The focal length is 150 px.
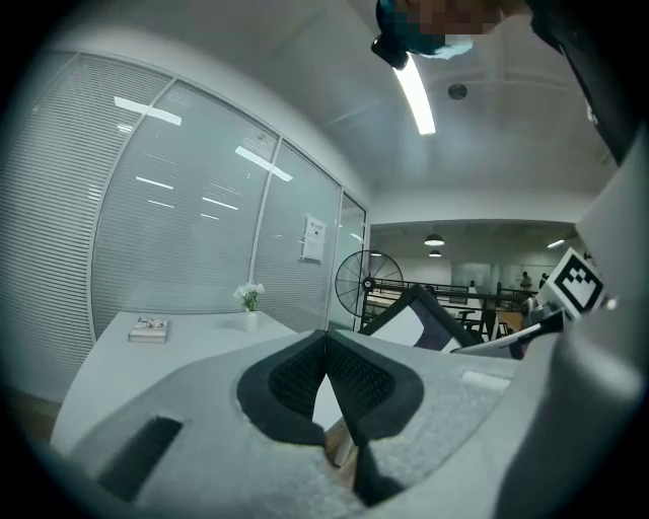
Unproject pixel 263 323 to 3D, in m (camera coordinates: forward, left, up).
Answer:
(0.930, 0.409, -0.442)

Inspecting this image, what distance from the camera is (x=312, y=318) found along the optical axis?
1.745m

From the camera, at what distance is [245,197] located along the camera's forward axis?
3.551 ft

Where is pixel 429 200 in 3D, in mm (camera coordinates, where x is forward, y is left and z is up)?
(2311, -1847, 1014)

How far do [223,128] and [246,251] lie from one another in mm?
1018

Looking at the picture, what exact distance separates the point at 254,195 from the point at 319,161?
105.2 centimetres

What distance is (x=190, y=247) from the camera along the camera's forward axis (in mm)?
800

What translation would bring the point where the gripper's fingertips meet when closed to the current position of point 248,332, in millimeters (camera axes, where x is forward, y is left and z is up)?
(655, 438, -376)

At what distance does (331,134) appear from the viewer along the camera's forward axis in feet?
6.223

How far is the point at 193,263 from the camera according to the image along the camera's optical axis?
818 mm

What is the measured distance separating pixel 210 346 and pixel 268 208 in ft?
3.582

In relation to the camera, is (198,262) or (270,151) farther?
(270,151)

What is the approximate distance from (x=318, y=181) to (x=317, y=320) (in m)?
1.711

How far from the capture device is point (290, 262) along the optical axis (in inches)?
57.94

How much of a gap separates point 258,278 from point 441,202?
2.944 metres

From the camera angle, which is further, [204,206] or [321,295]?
[321,295]

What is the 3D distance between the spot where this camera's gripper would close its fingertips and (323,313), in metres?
1.923

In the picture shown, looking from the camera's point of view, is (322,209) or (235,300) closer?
(235,300)

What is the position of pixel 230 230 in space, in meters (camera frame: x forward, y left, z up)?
(1.013, 0.690, 0.197)

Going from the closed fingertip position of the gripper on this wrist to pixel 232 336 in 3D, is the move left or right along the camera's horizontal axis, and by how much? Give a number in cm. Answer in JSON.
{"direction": "left", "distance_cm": 49.3}

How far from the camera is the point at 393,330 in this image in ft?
0.623

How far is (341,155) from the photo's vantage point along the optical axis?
2.115m

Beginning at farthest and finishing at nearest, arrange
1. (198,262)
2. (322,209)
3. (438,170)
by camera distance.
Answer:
(438,170), (322,209), (198,262)

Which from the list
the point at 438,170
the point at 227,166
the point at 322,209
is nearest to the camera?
the point at 227,166

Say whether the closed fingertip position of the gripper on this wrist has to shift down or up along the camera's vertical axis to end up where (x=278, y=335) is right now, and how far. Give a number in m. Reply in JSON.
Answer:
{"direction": "down", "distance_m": 0.397}

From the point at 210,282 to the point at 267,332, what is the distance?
535 millimetres

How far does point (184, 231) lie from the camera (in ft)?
2.503
